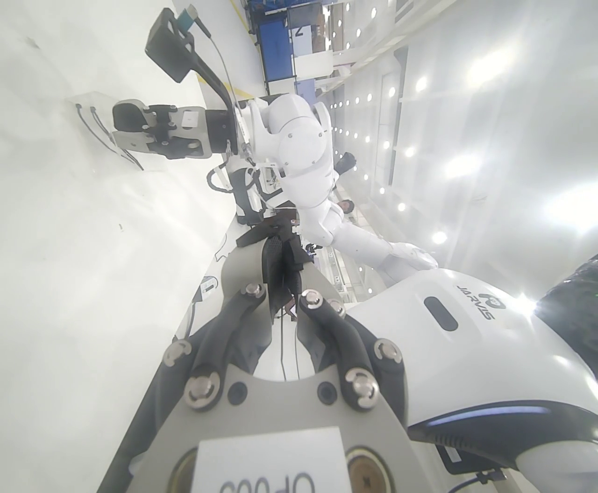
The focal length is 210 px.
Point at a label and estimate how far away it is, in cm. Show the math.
Pixel: (269, 462)
Edge pixels: (195, 459), (345, 459)
Apparent size = 345 - 195 = 150 px
Real size ≈ 3.5 cm
Distance = focal length * real size / apparent size = 210 * 3.5 / 150 = 4.9 cm
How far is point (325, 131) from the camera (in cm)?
31.5
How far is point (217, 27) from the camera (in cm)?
270.2
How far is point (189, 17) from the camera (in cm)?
21.0
